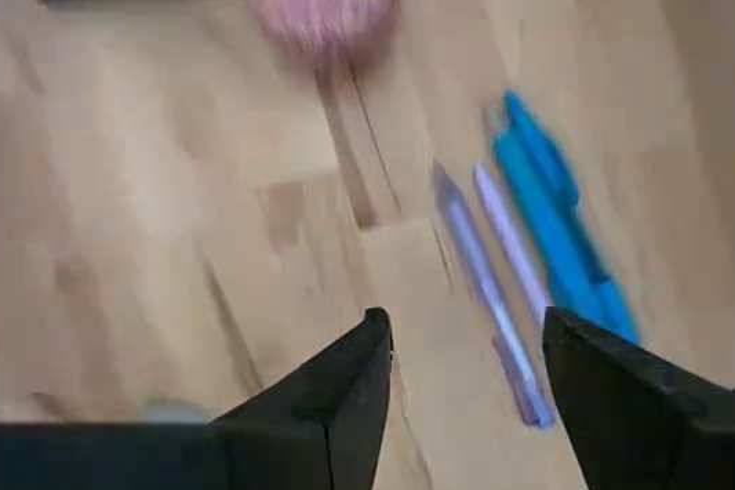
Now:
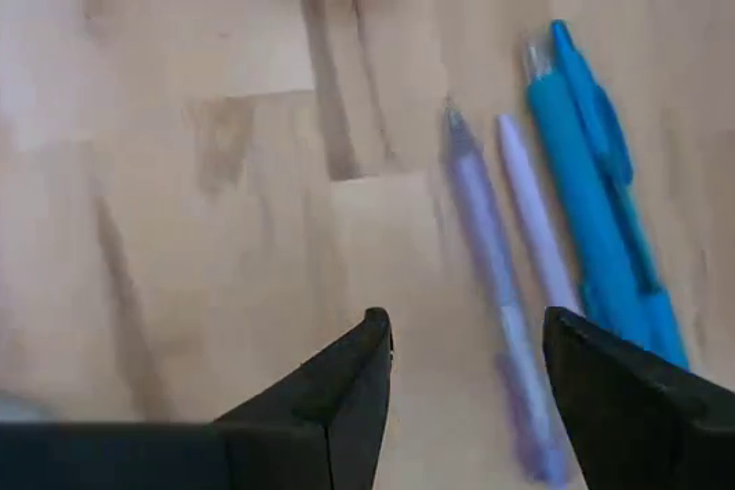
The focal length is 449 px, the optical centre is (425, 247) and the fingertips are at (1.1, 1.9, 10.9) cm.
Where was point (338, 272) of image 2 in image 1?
[372, 294]
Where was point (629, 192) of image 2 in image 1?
[578, 210]
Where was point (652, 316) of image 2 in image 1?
[603, 298]
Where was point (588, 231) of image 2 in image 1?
[548, 244]
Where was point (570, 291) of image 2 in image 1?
[540, 288]
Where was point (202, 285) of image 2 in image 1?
[281, 313]
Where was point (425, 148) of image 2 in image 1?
[424, 198]
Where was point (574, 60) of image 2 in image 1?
[524, 120]
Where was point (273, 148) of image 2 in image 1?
[317, 213]
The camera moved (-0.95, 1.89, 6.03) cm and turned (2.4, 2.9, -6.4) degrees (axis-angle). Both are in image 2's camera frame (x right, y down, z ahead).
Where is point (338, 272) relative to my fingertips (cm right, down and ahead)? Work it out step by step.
Match in image 1: (372, 294)
Lens distortion: small
Corrected for the turn = (372, 294) rotated by (-2.4, -2.9, 6.4) degrees = (342, 306)
Parallax in y = 306 - 272 = 34 px
Pixels from centre = 306 - 247 = 59 px
Depth = (focal length * move down - pixels from centre * move ahead) / parallax = (449 * 1.89 - 59 * 6.03) / 34 = (848.61 - 355.77) / 34 = 492.84 / 34 = 14.5 cm
Right of the camera = (x - centre x) * depth / focal length = (338 - 425) * 14.5 / 449 = -2.8 cm
Down from the camera = (y - centre y) * depth / focal length = (272 - 247) * 14.5 / 449 = 0.8 cm
From the fingertips = (right, down, depth) - fingertips = (-2.8, 0.8, 14.5) - (1.1, 1.9, 10.9) = (-3.9, -1.1, 3.6) cm
Between the fingers? no
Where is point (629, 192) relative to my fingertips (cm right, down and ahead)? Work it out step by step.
Match in image 1: (578, 210)
Lens distortion: small
Corrected for the turn = (578, 210) rotated by (-2.4, -2.9, 6.4) degrees = (555, 245)
Parallax in x = 555 - 629 = -74 px
Pixels from centre = 555 - 425 = 130 px
Depth = (focal length * move right - pixels from centre * move ahead) / parallax = (449 * (-0.95) - 130 * 6.03) / (-74) = (-426.55 - 783.9) / (-74) = -1210.45 / (-74) = 16.4 cm
Right of the camera = (x - centre x) * depth / focal length = (629 - 425) * 16.4 / 449 = 7.5 cm
Down from the camera = (y - centre y) * depth / focal length = (192 - 247) * 16.4 / 449 = -2.0 cm
From the fingertips = (right, down, depth) - fingertips = (7.5, -2.0, 16.4) - (1.1, 1.9, 10.9) = (6.4, -3.9, 5.5) cm
Between the fingers? no
